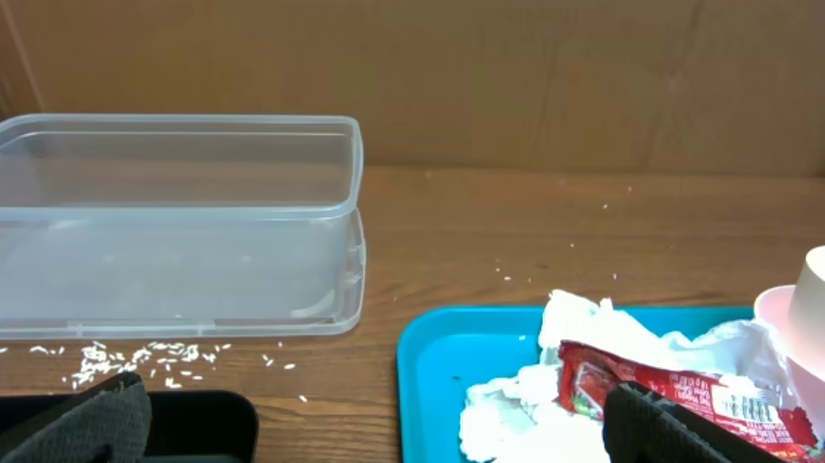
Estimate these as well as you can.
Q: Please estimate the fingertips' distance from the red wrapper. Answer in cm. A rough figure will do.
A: 28 cm
